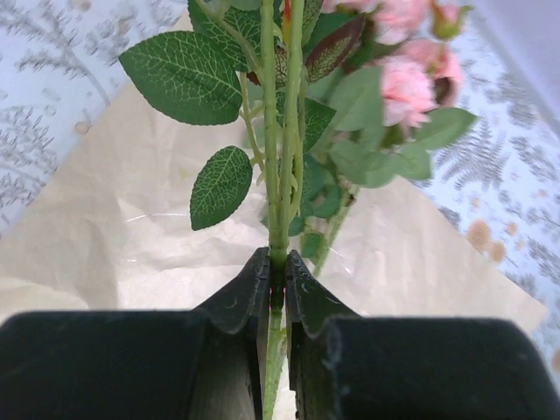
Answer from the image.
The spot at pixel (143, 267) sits 10.8 inches from the camera.
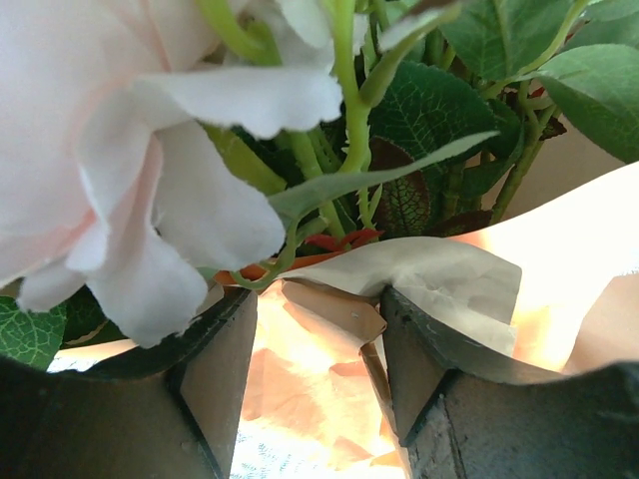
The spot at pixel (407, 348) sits 4.0 inches from the camera.
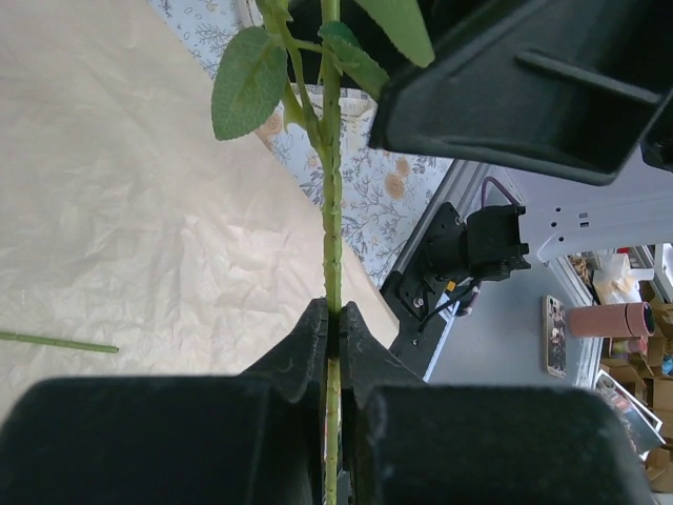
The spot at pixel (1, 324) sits 11.4 inches from the camera.
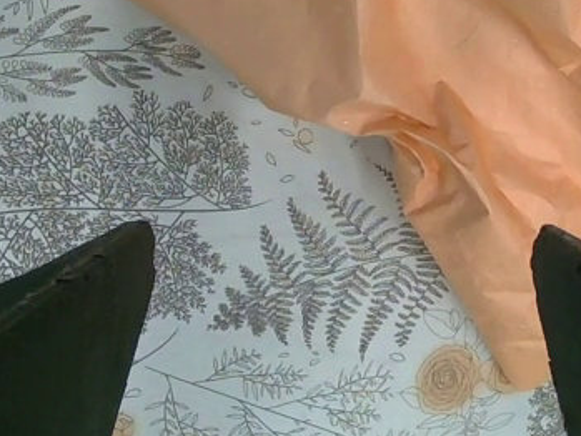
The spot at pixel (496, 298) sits 11.6 inches from the camera.
